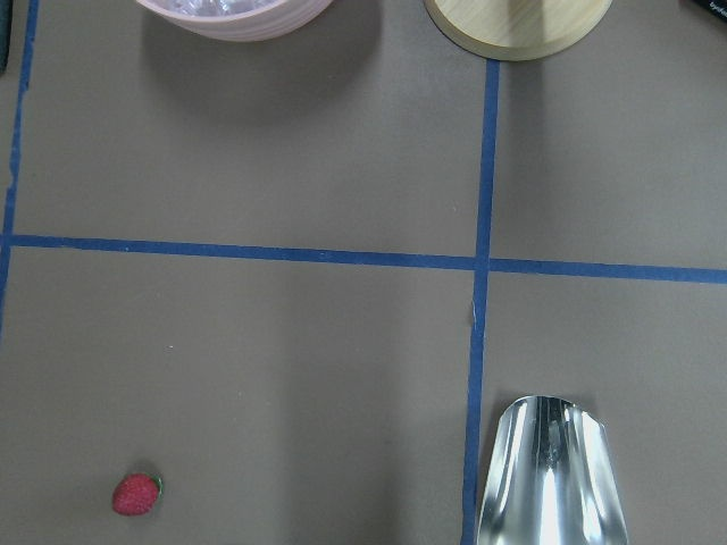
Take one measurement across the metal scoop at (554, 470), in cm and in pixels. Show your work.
Actual size ≈ 8.3 cm
Edge pixels: (490, 470), (611, 470)
Size in pixels = 611 - 490 = 121 px
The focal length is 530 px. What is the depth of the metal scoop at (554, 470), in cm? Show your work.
Distance from the camera = focal length × actual size / size in pixels = 530 × 8.3 / 121 = 36.4 cm
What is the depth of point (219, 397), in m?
0.42
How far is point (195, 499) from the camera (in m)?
0.41
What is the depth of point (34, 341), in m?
0.44
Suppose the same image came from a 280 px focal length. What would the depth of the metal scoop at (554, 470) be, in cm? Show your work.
Distance from the camera = focal length × actual size / size in pixels = 280 × 8.3 / 121 = 19.2 cm
